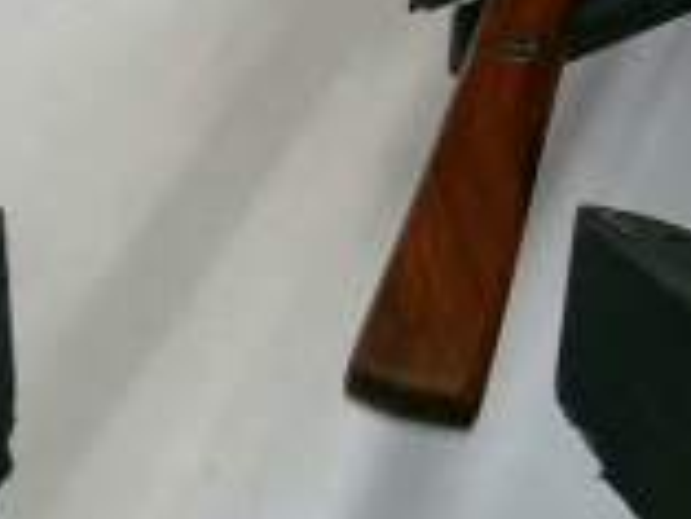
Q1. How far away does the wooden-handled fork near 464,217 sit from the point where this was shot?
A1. 13.1 centimeters.

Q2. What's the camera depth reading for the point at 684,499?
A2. 8.8 centimeters.

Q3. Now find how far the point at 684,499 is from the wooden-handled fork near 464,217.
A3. 5.3 centimeters.

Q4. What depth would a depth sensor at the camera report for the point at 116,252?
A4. 19.7 centimeters.

